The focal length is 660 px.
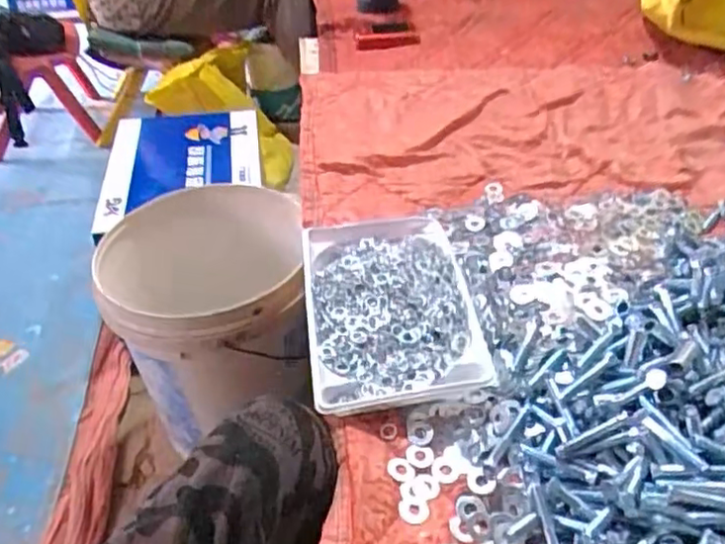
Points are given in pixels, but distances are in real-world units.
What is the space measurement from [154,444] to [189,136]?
1.761 feet

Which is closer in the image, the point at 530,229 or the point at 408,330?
the point at 408,330

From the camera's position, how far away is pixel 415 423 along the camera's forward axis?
0.551m

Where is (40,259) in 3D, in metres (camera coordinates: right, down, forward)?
(-0.641, -0.024, 1.293)

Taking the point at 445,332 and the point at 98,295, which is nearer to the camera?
the point at 445,332

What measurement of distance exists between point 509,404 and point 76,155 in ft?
4.142

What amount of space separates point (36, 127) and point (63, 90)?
10.3 centimetres

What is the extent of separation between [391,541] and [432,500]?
48 mm

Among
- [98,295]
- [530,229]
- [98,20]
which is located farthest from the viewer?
[98,20]

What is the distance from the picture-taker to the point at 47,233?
1347 millimetres

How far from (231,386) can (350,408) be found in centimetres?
32.3

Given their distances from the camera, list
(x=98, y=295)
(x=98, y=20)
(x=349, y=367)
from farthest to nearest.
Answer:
(x=98, y=20)
(x=98, y=295)
(x=349, y=367)

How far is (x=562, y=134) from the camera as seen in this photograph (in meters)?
0.823

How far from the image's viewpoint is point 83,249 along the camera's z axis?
1317mm

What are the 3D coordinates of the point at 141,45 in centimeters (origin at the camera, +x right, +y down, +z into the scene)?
(-42.8, -43.7, 127.9)

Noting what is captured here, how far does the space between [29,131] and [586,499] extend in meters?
1.403

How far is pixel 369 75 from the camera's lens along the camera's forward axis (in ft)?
3.118

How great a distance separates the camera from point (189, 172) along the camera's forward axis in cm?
119.0

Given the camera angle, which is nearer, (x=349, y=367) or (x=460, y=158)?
(x=349, y=367)

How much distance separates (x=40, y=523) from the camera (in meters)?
0.931

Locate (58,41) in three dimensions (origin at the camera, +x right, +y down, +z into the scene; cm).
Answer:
(-62.9, -47.7, 136.1)

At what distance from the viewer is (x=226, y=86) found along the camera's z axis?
136.5cm

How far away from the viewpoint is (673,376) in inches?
19.72
